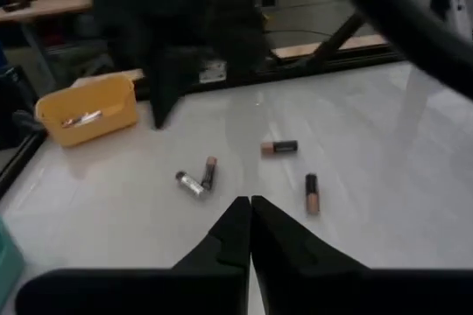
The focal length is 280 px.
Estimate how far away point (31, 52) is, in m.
3.142
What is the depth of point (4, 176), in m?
0.396
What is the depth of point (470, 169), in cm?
32.0
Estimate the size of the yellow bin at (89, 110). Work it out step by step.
True size: about 14.6 cm
Edge pixels: (44, 126), (134, 94)
Size in pixels = sqrt((134 - 44)^2 + (126 - 94)^2) = 96 px
